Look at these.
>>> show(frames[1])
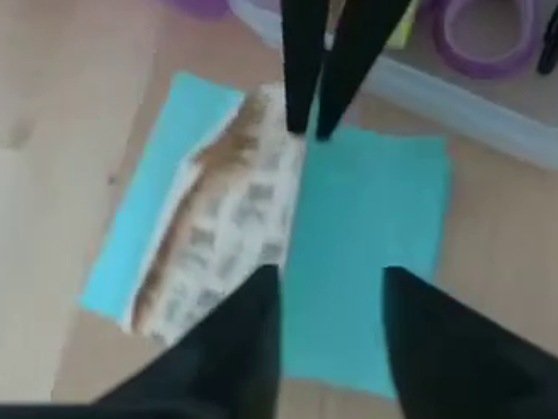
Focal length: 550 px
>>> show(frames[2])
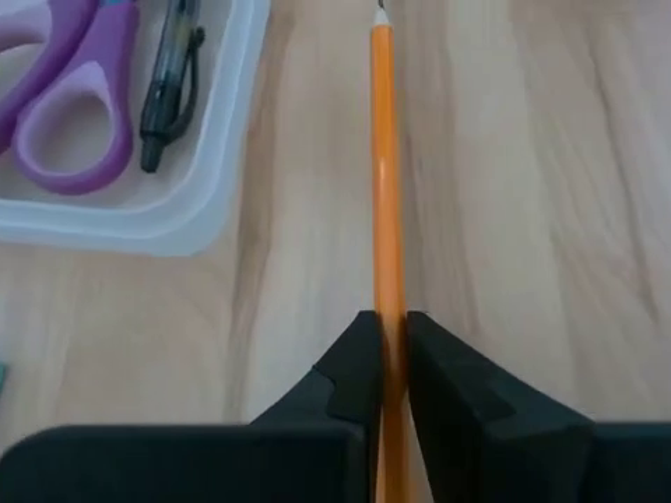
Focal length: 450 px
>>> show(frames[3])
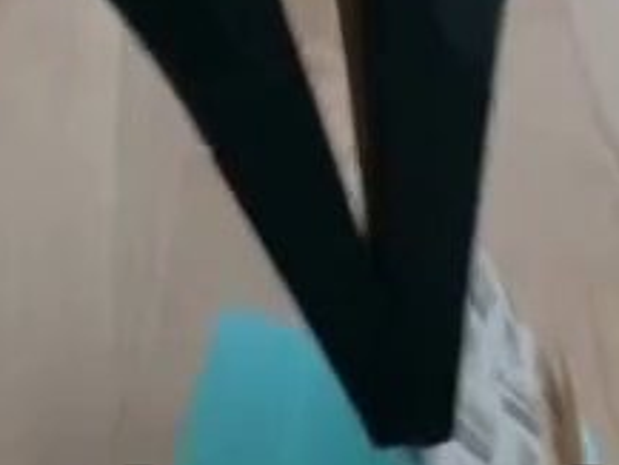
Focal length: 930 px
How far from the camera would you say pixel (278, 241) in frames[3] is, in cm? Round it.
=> 9
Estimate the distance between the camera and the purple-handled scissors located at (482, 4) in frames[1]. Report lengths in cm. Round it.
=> 19
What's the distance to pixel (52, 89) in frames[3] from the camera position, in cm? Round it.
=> 25
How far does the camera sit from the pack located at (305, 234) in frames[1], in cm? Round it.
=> 18
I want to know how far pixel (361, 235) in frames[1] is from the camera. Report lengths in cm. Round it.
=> 18
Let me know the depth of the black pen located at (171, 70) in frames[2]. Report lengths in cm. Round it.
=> 15
